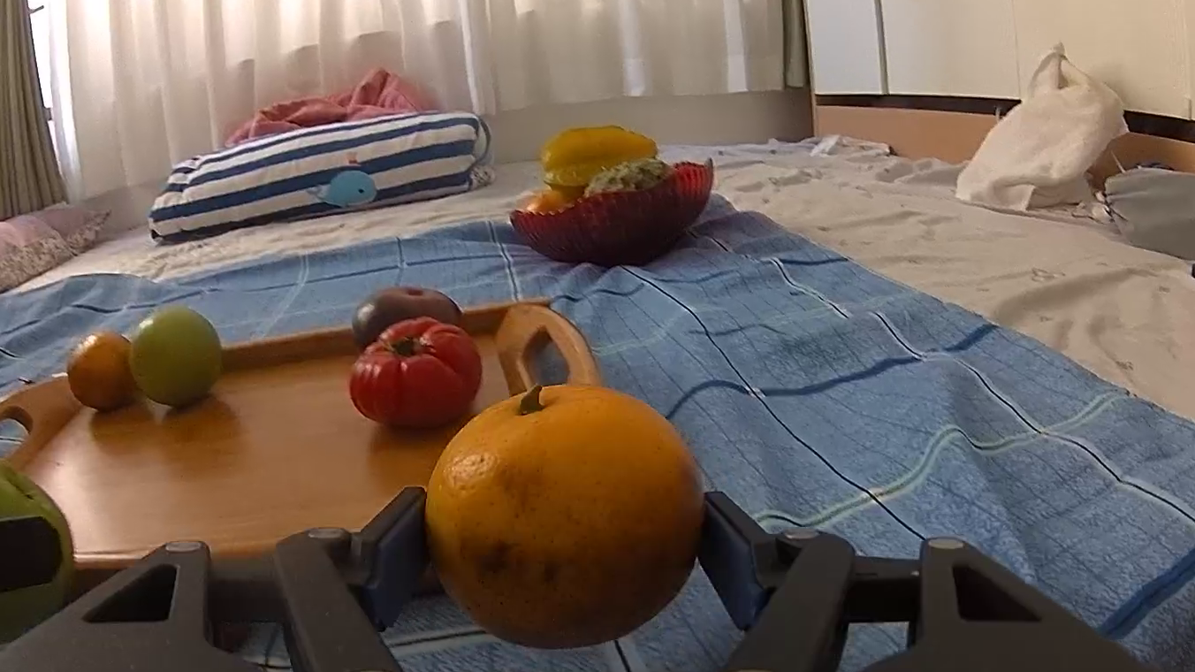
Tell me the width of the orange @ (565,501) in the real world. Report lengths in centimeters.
5.2

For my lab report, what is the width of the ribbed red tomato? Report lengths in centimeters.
6.1

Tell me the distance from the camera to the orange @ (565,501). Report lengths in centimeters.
11.1

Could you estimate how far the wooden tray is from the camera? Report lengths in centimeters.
28.7

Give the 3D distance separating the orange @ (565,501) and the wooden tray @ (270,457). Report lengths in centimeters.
22.6

